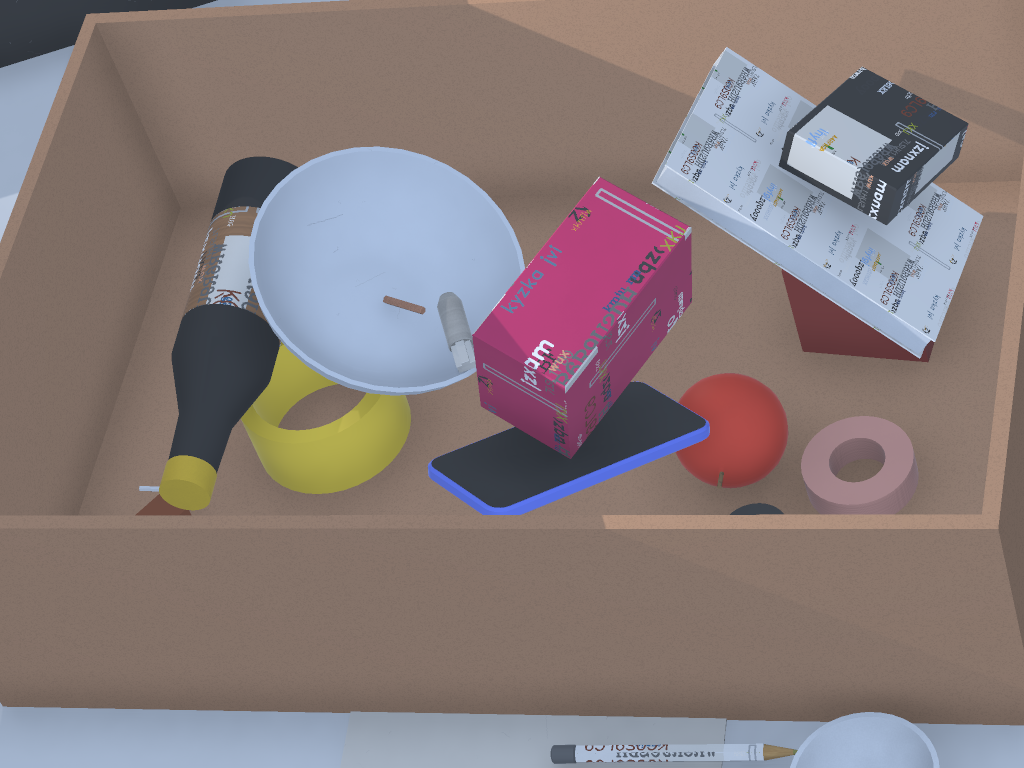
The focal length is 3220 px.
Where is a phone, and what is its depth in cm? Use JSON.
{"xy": [550, 475], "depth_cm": 174.2}
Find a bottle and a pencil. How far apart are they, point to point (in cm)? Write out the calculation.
Bottle: at (220, 337), depth ~ 186.8 cm
Pencil: at (667, 753), depth ~ 172.4 cm
Offset in the image plane ~ 33.8 cm
Depth offset = 186.8 - 172.4 = 14.4 cm
Straight-line distance = sqrt(offset in the image plane**2 + depth offset**2) = sqrt(33.8**2 + 14.4**2) = 36.7 cm
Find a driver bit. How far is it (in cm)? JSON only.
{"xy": [404, 305], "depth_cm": 187.6}
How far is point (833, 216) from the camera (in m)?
1.791
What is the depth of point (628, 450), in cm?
176.1
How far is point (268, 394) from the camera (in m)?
1.942
